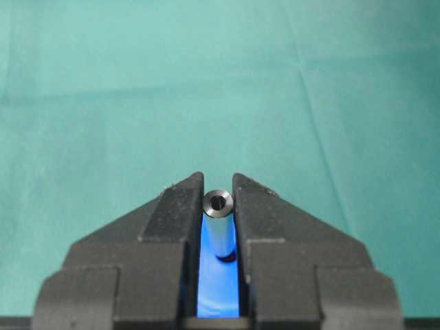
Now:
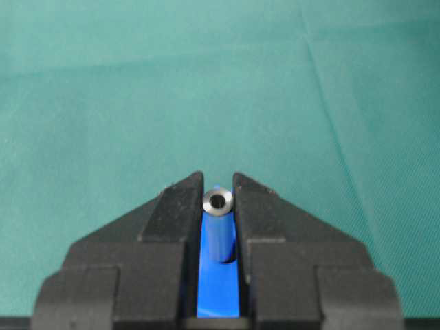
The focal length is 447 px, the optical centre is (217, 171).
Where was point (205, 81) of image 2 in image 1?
[210, 105]
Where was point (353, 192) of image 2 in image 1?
[339, 205]
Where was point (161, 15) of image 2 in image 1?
[171, 45]
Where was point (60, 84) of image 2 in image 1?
[81, 106]
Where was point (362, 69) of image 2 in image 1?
[349, 95]
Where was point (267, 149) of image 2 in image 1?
[264, 166]
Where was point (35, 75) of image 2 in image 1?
[59, 98]
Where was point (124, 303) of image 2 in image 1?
on the gripper
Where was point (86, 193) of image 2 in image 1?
[106, 203]
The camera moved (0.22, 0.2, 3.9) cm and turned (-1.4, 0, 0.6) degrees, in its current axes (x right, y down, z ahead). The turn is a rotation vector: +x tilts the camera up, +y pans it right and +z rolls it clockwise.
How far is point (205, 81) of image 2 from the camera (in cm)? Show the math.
In image 1: (210, 105)
Lens distortion: small
Corrected for the turn = (210, 105) rotated by (1.4, 0, -0.6) degrees = (209, 94)
Parallax in y = 94 - 81 = 13 px
Pixels from centre = 94 - 171 = -77 px
Depth = (focal length * move down - pixels from centre * move ahead) / parallax = (447 * 0.2 - (-77) * 3.9) / 13 = (89.4 - (-300.3)) / 13 = 389.7 / 13 = 30.0 cm
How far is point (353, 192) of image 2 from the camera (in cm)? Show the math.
In image 1: (339, 205)
Lens distortion: small
Corrected for the turn = (339, 205) rotated by (1.4, 0, -0.6) degrees = (339, 193)
Parallax in x = 339 - 353 = -14 px
Pixels from centre = 339 - 217 = 122 px
Depth = (focal length * move right - pixels from centre * move ahead) / parallax = (447 * 0.22 - 122 * 3.9) / (-14) = (98.34 - 475.8) / (-14) = -377.46 / (-14) = 27.0 cm
